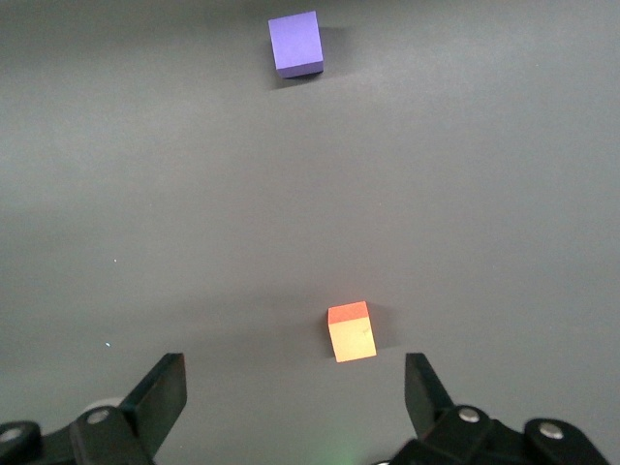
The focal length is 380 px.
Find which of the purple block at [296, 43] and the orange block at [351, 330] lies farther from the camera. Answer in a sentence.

Of the purple block at [296, 43] and the orange block at [351, 330], the more remote from the camera is the orange block.

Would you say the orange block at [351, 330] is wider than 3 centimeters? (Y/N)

Y

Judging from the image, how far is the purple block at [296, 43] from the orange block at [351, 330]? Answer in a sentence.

The purple block at [296, 43] and the orange block at [351, 330] sit about 40 centimeters from each other.

